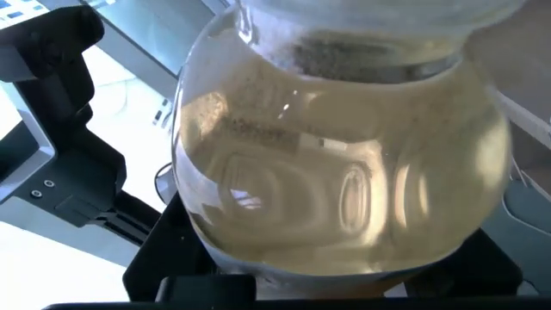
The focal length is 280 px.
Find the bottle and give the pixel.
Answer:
(345,155)

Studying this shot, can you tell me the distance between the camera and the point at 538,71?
0.54m

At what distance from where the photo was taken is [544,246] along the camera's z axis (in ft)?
2.83

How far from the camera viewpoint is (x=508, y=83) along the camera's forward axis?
0.57m
